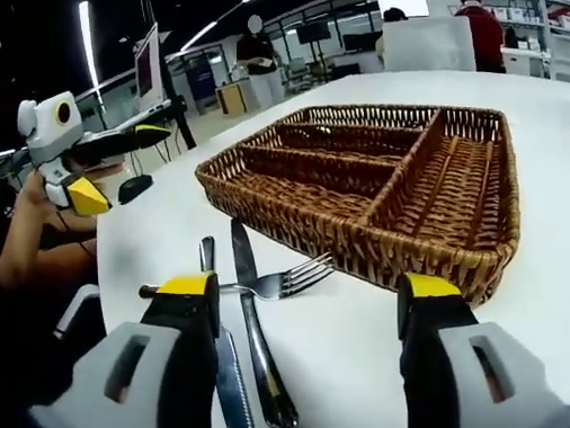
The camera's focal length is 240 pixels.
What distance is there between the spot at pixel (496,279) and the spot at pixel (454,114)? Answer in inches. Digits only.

9.8

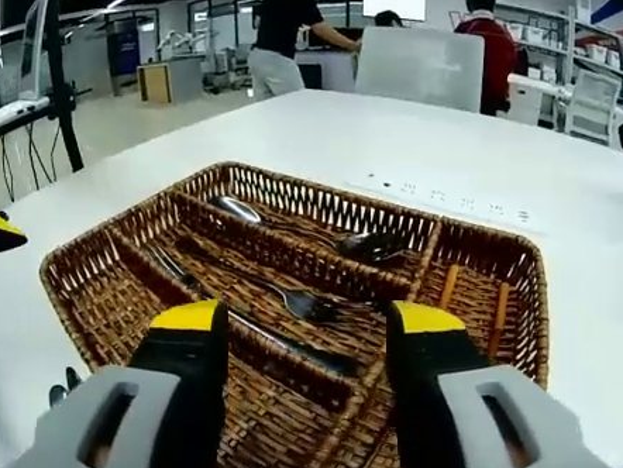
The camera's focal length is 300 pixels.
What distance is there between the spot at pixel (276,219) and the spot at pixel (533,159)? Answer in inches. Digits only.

20.7

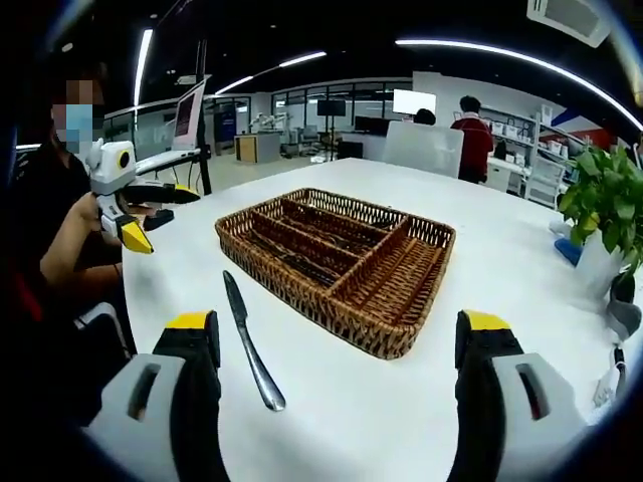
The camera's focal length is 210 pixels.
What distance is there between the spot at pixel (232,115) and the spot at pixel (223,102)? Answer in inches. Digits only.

20.8

